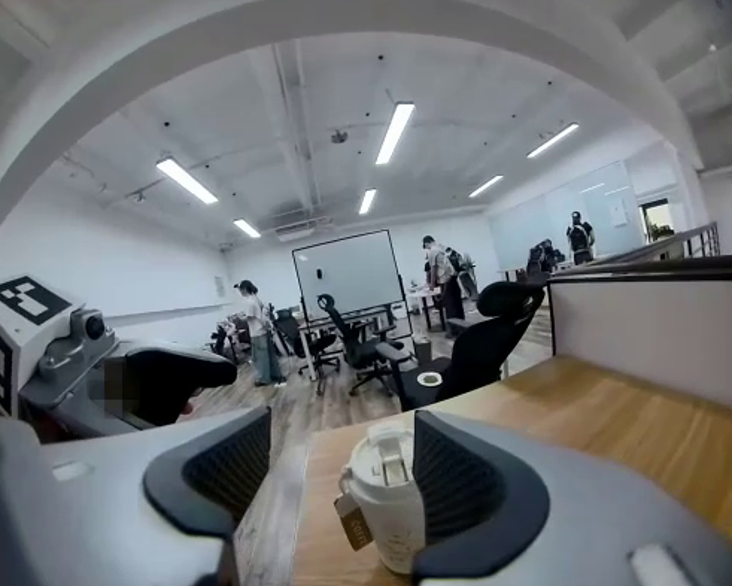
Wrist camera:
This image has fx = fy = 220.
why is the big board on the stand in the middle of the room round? it's not round, it's rectangular.
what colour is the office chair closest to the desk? the chair is black.
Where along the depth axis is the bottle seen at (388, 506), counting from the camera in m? 0.14 metres
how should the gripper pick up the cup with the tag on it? keep it upright and squeeze its sides gently so nothing spills.
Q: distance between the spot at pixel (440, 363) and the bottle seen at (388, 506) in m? 1.50 metres
